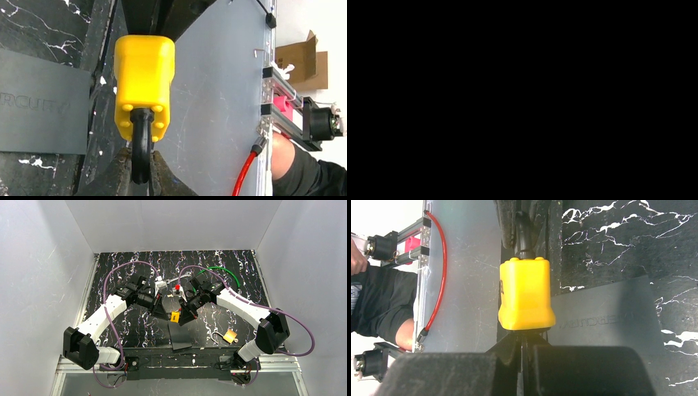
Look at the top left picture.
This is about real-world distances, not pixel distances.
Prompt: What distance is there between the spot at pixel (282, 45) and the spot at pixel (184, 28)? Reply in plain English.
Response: The real-world distance between the spot at pixel (282, 45) and the spot at pixel (184, 28) is approximately 98.9 in.

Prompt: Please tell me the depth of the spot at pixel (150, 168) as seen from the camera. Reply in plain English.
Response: Measured from the camera, the spot at pixel (150, 168) is 4.5 in away.

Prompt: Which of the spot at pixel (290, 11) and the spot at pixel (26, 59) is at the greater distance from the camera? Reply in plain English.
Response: Depth comparison of the spot at pixel (290, 11) and the spot at pixel (26, 59): the farther is the spot at pixel (290, 11).

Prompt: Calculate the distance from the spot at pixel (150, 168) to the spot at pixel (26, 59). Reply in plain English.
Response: Going straight from the spot at pixel (150, 168) to the spot at pixel (26, 59) covers 9.1 in.

